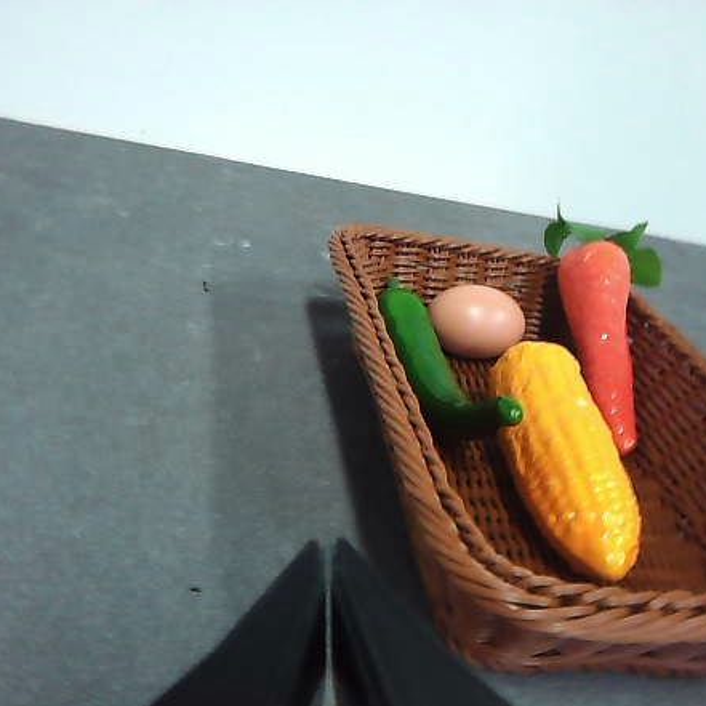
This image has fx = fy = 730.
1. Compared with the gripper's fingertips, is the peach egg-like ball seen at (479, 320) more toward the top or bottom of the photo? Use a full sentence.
The peach egg-like ball seen at (479, 320) is nearer the top of the photo than the gripper's fingertips.
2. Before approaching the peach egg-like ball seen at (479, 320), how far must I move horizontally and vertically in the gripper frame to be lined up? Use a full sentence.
It's 9 centimetres right and 4 centimetres down in the gripper's frame.
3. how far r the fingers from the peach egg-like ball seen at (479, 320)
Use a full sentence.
Measured from the fingertips, the peach egg-like ball seen at (479, 320) is 32 centimetres away.
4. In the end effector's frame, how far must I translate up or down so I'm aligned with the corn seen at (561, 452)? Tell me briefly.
It's 6 centimetres down in the gripper's frame.
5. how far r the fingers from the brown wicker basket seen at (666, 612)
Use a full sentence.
Measured from the fingertips, the brown wicker basket seen at (666, 612) is 15 centimetres away.
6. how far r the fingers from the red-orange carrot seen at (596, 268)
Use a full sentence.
Measured from the fingertips, the red-orange carrot seen at (596, 268) is 36 centimetres away.
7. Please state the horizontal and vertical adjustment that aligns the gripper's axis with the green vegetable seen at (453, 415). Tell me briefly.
Shift 6 centimetres right and 6 centimetres down.
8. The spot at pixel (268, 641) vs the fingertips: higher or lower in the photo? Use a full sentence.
In the photo, the spot at pixel (268, 641) appears lower than the fingertips.
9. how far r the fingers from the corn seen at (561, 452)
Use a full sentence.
Measured from the fingertips, the corn seen at (561, 452) is 20 centimetres away.
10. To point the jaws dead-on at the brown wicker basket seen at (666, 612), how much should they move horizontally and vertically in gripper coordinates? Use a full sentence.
It's 10 centimetres right and 7 centimetres down in the gripper's frame.
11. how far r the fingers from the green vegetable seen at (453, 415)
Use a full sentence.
Measured from the fingertips, the green vegetable seen at (453, 415) is 22 centimetres away.
